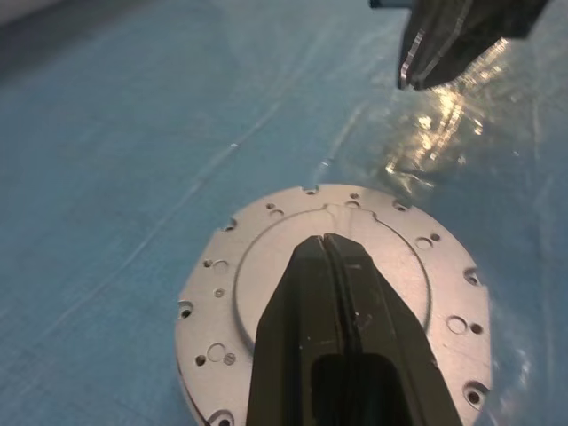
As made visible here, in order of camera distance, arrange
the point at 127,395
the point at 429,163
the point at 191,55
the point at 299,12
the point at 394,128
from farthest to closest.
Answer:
1. the point at 299,12
2. the point at 191,55
3. the point at 394,128
4. the point at 429,163
5. the point at 127,395

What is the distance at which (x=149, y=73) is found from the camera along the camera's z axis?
331 millimetres

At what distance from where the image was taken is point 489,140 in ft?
0.721

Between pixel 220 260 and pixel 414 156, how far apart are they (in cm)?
14.9

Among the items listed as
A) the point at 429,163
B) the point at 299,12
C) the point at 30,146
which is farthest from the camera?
the point at 299,12

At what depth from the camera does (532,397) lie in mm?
127

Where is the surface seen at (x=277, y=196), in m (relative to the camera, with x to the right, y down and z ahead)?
(-0.003, -0.008, 0.141)

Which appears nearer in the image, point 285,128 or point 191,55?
point 285,128

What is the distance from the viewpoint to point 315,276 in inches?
2.96

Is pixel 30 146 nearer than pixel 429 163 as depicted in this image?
No

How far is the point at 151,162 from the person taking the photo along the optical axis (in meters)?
0.240

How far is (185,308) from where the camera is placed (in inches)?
4.58

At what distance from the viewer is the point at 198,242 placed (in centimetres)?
19.0

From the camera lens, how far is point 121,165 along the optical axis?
241mm

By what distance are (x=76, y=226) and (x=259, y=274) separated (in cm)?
14.9

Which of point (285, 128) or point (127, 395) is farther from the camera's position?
point (285, 128)

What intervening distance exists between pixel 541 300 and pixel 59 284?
231 millimetres

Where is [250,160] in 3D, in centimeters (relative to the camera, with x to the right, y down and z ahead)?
(-2.3, -3.7, 23.0)

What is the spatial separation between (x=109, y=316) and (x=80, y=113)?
0.209 m

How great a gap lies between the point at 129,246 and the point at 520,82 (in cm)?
29.4

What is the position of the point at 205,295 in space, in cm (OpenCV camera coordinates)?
(-2.7, 2.6, 11.7)

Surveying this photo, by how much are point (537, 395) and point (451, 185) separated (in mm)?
109

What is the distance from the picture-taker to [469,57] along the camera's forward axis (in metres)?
0.124
